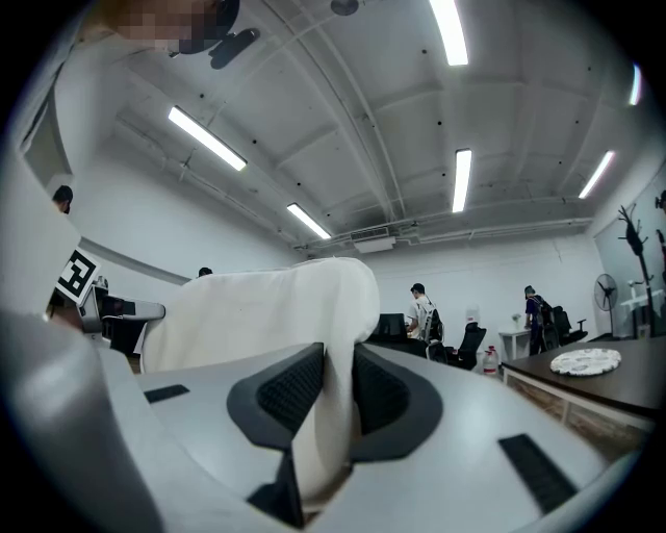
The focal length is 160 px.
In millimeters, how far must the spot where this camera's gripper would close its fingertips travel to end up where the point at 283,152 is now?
2865

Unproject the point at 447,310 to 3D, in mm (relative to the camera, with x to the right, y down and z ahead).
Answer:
(2239, 870, 2735)

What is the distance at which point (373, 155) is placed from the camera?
6.812 ft

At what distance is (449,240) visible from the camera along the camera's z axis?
309.6 cm

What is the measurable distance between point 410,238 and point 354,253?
1567 mm

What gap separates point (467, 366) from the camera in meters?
1.660

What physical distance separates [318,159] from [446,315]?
3.721 meters

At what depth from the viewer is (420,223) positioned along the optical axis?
126.41 inches

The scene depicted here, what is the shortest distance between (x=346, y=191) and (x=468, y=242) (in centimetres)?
287.8

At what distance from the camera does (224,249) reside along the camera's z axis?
2705 millimetres

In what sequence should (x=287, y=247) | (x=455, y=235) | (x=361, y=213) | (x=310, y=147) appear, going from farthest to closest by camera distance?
(x=287, y=247)
(x=361, y=213)
(x=455, y=235)
(x=310, y=147)

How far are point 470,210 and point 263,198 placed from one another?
4.543 m

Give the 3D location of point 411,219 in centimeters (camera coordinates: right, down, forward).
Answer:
(139.0, -90.2, 270.3)

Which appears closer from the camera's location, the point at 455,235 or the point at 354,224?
the point at 455,235

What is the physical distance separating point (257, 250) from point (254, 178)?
1.585 metres

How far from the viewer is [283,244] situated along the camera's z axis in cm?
406.8

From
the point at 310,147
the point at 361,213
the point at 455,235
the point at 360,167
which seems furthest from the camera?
the point at 361,213

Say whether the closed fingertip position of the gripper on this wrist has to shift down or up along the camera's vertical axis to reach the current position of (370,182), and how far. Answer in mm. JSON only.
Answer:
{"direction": "up", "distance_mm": 1512}

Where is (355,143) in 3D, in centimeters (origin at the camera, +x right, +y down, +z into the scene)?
(25.6, -171.9, 183.5)

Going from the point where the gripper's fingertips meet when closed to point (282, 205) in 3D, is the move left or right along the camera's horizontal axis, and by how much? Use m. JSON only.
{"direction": "left", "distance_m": 1.125}

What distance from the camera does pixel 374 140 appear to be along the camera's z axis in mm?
1936

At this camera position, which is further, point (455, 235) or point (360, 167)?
point (455, 235)

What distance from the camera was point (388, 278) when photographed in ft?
11.838

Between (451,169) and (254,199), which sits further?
(254,199)

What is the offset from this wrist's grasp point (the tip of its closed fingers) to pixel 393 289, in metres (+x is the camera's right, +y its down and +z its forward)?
(1.310, 0.458, 3.356)

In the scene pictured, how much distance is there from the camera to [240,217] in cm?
302.7

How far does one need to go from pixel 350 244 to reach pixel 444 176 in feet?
9.101
